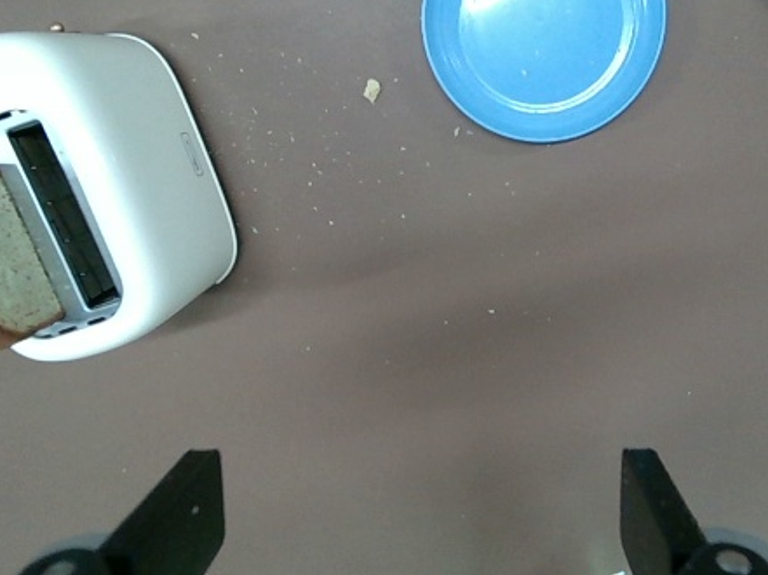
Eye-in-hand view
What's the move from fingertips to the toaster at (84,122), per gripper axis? 24.0 cm left; 9.3 cm up; 28.1 cm forward
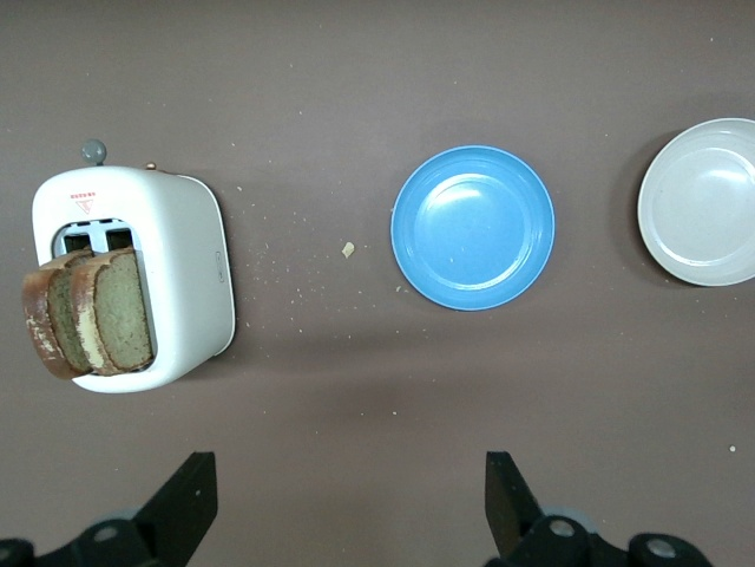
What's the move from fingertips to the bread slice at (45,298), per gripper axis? 26.5 cm left; 3.6 cm up; 21.0 cm forward
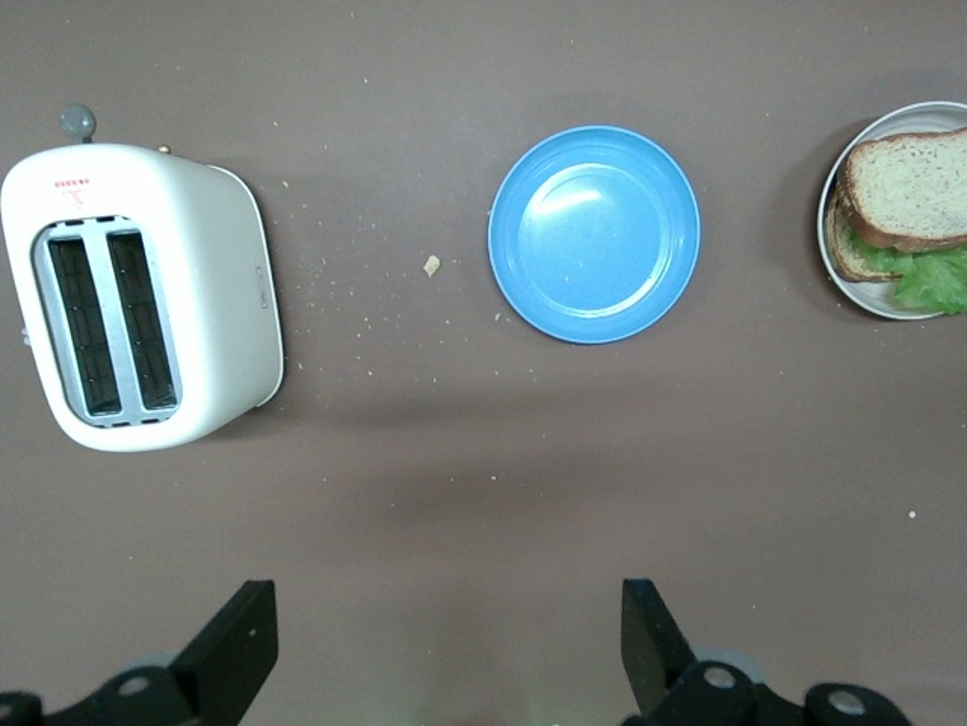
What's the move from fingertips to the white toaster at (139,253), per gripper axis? 24.6 cm left; 12.4 cm up; 27.2 cm forward
